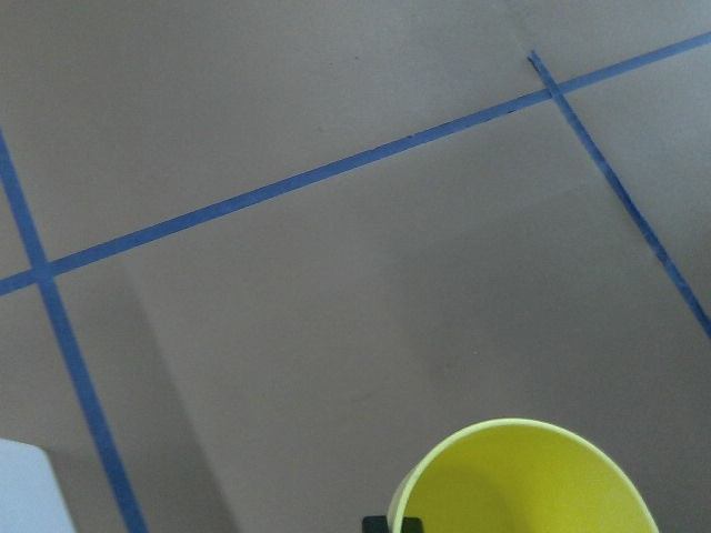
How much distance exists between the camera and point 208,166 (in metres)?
0.355

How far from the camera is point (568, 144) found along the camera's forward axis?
15.96 inches

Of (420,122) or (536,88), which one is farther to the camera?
(536,88)

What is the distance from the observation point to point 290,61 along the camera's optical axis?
0.391m

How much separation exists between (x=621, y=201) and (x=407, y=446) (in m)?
0.249

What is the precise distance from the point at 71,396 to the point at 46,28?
0.864ft

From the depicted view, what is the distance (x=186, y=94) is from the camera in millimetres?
369

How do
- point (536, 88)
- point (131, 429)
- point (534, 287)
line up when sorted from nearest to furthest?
point (131, 429) → point (534, 287) → point (536, 88)

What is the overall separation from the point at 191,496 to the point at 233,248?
5.95 inches

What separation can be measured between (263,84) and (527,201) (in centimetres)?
21.3

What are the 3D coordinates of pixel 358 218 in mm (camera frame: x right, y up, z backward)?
(2, 36, -360)

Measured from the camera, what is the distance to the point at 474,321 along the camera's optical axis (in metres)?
0.350

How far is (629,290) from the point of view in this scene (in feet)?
1.225

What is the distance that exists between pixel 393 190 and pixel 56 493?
0.275 m

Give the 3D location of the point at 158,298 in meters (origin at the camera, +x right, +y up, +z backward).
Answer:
(-0.123, -0.018, -0.323)

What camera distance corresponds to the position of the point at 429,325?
34.4cm

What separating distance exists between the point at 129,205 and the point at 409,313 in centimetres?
19.7

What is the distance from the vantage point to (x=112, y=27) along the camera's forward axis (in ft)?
1.237

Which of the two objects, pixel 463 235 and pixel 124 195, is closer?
pixel 124 195

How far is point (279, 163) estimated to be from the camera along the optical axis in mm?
364

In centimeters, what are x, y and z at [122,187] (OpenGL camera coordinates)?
(-15.4, 5.5, -34.1)

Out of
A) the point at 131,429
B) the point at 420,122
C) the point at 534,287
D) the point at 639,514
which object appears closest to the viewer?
the point at 639,514
